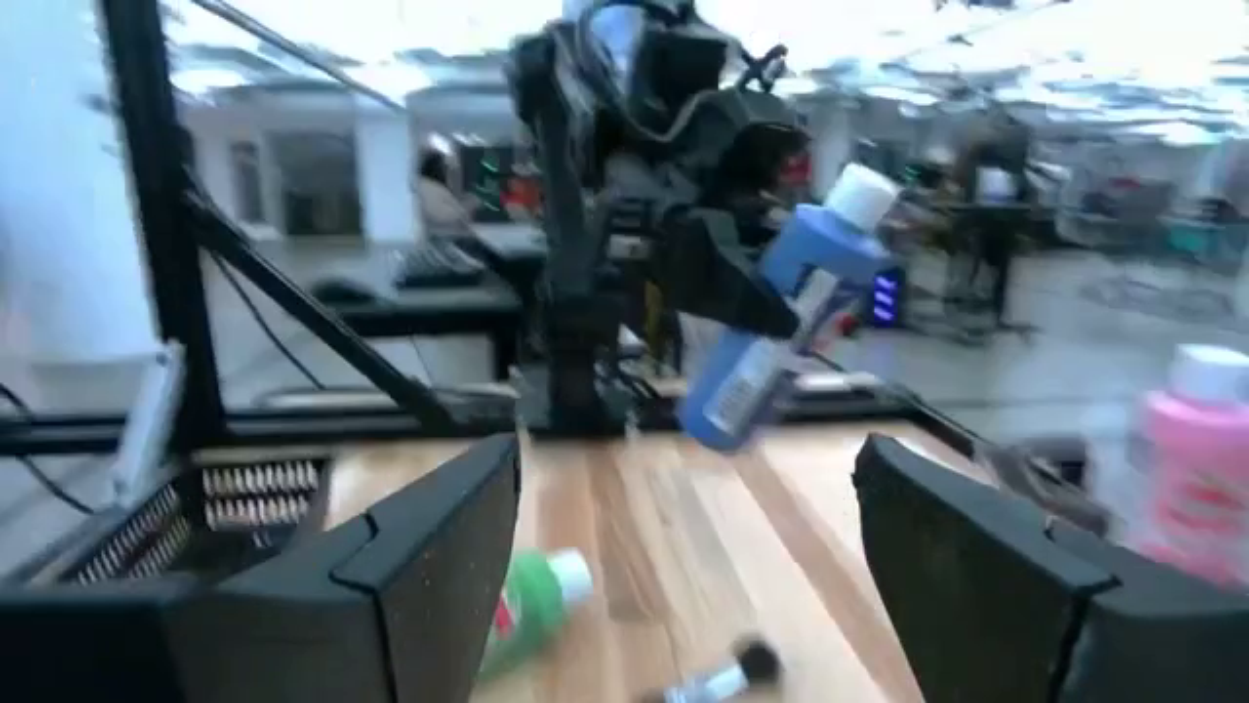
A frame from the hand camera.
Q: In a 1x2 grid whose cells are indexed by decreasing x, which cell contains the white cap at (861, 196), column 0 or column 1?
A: column 0
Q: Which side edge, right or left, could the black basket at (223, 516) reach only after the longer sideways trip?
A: right
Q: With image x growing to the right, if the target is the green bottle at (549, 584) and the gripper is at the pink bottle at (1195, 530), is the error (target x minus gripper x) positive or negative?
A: negative
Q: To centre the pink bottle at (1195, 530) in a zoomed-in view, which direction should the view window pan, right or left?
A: right
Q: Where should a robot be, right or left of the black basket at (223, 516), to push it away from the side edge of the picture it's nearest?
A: left
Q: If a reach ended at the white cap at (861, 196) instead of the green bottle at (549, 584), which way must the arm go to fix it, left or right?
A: left
